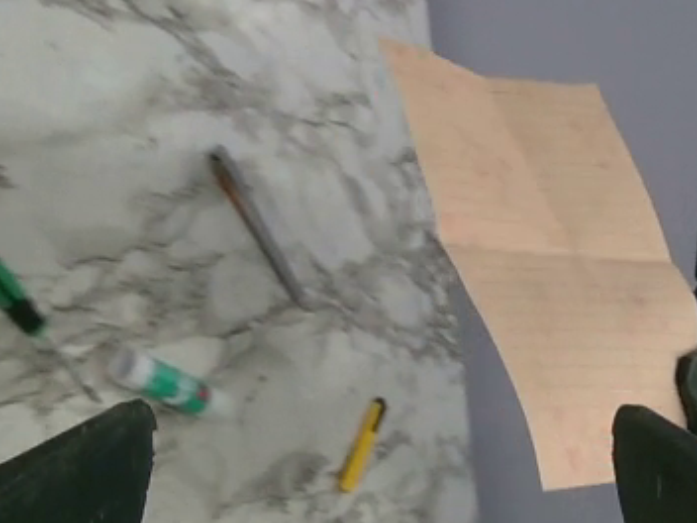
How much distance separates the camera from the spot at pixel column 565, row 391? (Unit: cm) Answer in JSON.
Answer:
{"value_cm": 26.9}
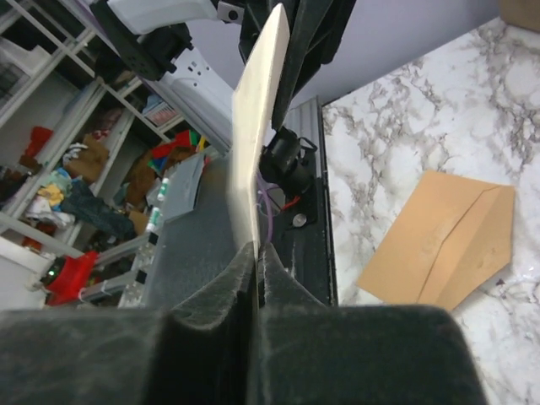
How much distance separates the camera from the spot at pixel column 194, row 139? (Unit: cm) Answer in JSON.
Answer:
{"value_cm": 258.9}
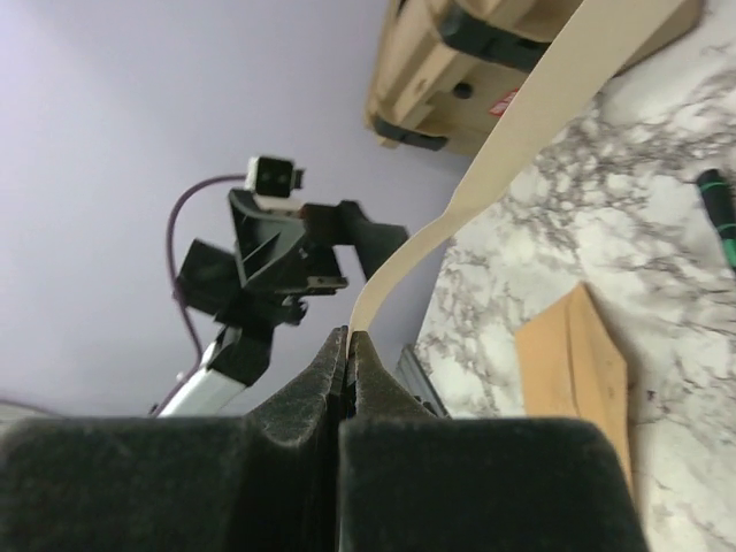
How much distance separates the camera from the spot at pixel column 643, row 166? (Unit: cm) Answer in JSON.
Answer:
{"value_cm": 41.1}
